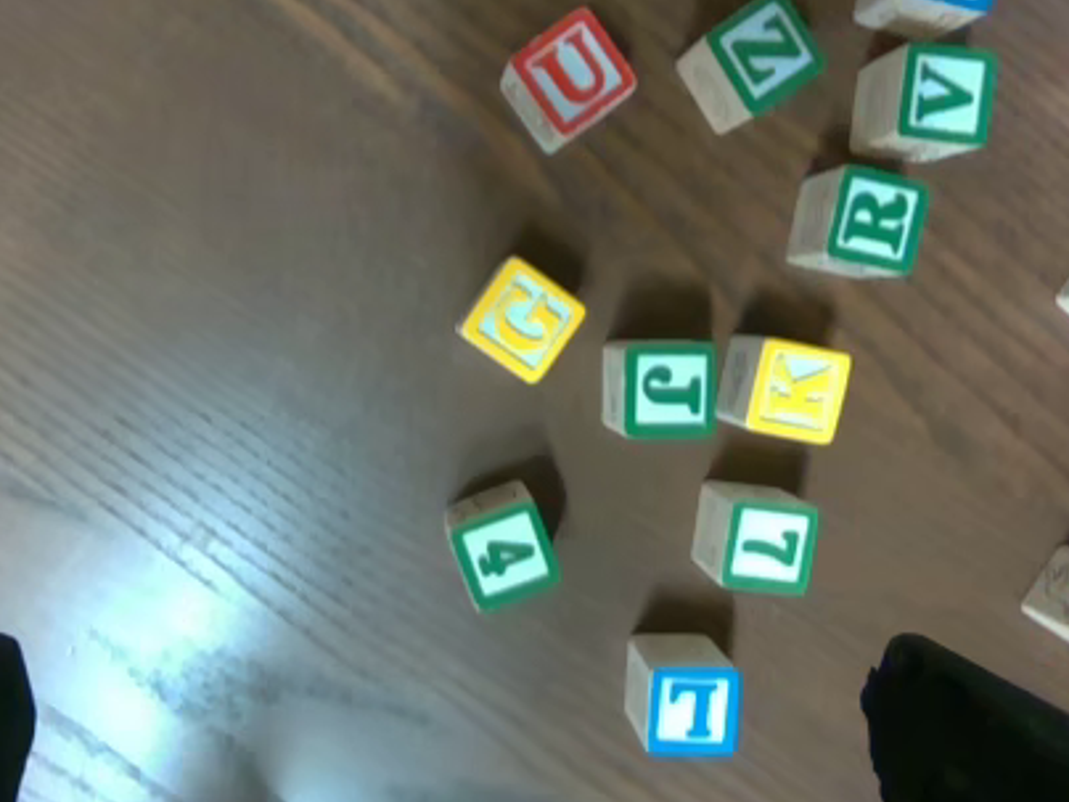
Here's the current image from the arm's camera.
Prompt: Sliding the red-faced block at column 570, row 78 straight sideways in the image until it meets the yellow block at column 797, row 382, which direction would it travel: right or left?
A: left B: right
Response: B

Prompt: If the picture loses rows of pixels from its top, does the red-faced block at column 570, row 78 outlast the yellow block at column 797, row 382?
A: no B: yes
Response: A

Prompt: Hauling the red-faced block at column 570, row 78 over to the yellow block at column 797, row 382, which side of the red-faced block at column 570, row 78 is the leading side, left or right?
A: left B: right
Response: B

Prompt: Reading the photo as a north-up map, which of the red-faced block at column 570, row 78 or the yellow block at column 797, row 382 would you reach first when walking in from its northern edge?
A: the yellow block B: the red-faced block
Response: B

